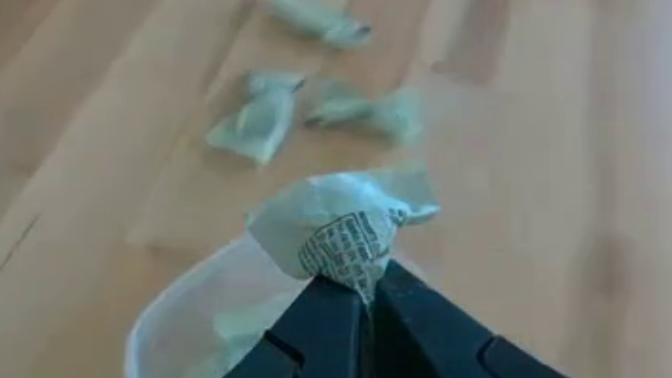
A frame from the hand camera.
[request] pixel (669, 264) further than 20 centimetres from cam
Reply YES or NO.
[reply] YES.
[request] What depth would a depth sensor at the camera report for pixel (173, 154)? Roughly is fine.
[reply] Roughly 26 centimetres.
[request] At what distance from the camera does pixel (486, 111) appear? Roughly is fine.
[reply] Roughly 30 centimetres.
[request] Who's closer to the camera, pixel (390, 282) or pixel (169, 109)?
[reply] Pixel (390, 282).
